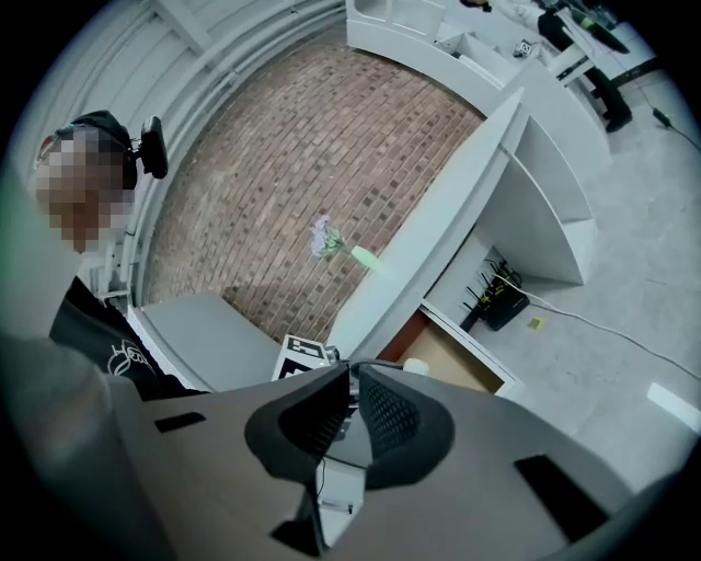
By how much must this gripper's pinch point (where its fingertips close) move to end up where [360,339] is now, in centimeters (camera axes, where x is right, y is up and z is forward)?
(2.6, -7.9, 24.0)

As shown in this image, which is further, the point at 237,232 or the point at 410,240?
the point at 237,232

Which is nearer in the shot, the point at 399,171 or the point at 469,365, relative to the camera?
the point at 469,365

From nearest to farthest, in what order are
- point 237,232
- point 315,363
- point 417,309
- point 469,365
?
point 315,363 < point 469,365 < point 417,309 < point 237,232

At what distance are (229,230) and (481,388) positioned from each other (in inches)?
56.63

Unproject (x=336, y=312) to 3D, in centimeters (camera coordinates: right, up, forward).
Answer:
(-9.5, -21.3, 100.9)

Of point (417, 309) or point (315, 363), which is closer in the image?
point (315, 363)

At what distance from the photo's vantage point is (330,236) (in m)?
0.683

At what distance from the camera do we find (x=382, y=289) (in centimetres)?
44.5

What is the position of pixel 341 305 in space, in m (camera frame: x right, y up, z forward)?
(-0.066, -0.163, 0.999)

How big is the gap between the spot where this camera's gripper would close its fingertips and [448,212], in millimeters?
385

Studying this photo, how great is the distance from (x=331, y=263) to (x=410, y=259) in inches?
24.69

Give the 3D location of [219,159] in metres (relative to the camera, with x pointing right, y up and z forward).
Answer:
(-0.983, 0.885, 0.867)

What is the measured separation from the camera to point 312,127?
84.0 centimetres

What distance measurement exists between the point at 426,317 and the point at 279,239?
895 millimetres

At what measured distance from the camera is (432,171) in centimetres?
86.8

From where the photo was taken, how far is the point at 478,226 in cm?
74.5

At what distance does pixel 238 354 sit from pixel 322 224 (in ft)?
2.472

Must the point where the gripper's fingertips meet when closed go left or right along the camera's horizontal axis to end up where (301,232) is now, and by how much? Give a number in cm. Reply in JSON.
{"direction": "left", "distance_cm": 29.2}

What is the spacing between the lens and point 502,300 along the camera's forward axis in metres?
0.758

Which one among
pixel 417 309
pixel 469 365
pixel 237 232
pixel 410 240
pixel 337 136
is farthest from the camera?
pixel 237 232

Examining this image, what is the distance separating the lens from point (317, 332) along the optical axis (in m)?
1.027

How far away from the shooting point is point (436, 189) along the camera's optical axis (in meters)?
0.663

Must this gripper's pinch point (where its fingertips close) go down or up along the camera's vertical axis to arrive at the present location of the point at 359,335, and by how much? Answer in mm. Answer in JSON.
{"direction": "down", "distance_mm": 79}

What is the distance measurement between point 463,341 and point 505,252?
0.831m

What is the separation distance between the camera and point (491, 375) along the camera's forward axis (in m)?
0.291

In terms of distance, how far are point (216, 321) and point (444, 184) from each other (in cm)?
130.0
